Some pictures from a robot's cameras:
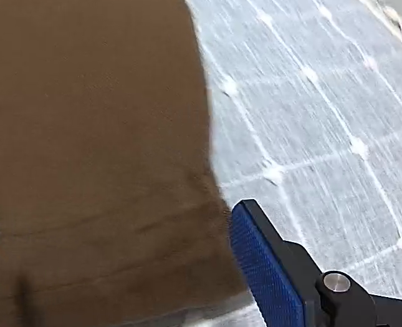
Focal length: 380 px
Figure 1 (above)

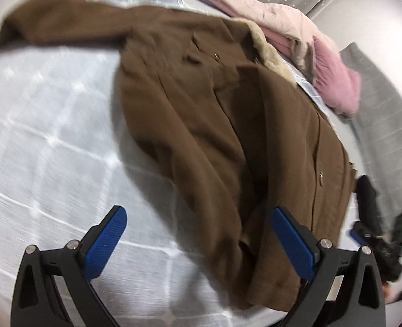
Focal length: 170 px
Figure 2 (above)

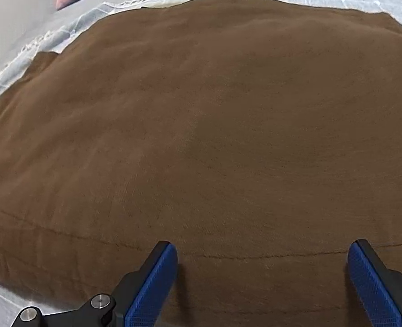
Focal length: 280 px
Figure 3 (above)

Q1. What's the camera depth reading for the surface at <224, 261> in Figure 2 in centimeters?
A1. 13.4

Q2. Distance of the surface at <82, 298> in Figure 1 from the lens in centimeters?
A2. 15.4

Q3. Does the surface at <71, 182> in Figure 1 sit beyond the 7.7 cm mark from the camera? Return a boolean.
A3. true

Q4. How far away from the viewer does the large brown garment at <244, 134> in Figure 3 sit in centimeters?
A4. 17.9

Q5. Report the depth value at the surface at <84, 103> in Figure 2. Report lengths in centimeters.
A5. 13.3

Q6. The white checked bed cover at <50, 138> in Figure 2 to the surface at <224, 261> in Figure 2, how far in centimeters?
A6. 18.5

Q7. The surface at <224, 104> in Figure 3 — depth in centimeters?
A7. 19.8

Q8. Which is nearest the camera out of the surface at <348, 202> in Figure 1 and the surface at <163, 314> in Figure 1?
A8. surface at <163, 314> in Figure 1

